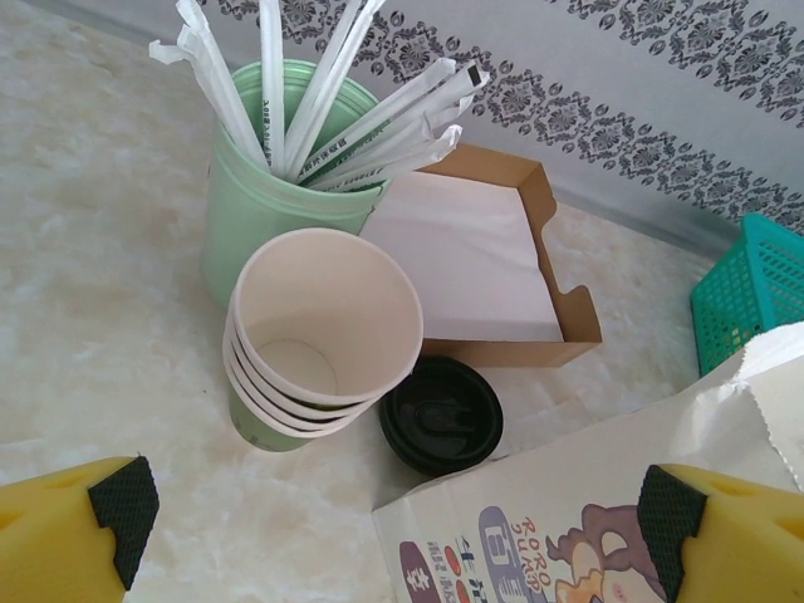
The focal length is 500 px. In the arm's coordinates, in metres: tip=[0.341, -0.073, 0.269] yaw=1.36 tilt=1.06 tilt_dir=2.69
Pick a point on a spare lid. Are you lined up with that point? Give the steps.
Spare lid: at (442, 415)
Where the gripper would land, going straight down: (228, 570)
Error right in the image ≈ 0.134 m
Error up in the image ≈ 0.108 m
Image right, in the arm's axes = (cos(yaw), sin(yaw)) = (cos(1.36), sin(1.36)) = (0.209, 0.978)
Image up, in the arm's axes = (-sin(yaw), cos(yaw)) = (-0.978, 0.209)
Move = error right × image right + error up × image up = 0.134 × (0.209, 0.978) + 0.108 × (-0.978, 0.209) = (-0.078, 0.154) m
New position = tip + move = (0.341, -0.073) + (-0.078, 0.154) = (0.263, 0.081) m
Distance to move = √((-0.078)² + 0.154²) = 0.173 m
Lined up (within 0.02 m)? 0.173 ≥ 0.02, so no
